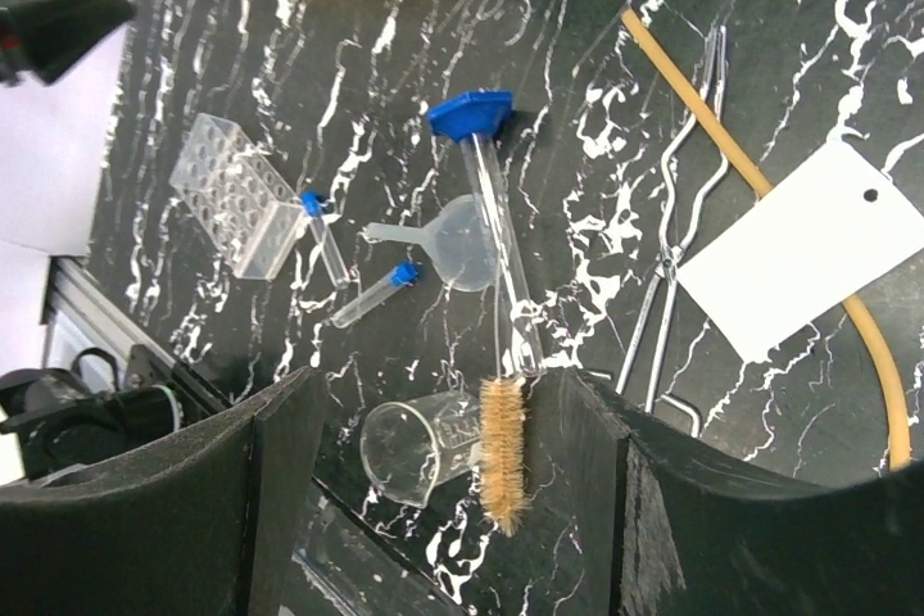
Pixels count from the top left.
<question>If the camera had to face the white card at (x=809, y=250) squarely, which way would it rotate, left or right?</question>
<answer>Right.</answer>
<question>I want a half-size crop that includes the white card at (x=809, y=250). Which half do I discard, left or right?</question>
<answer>Left.</answer>
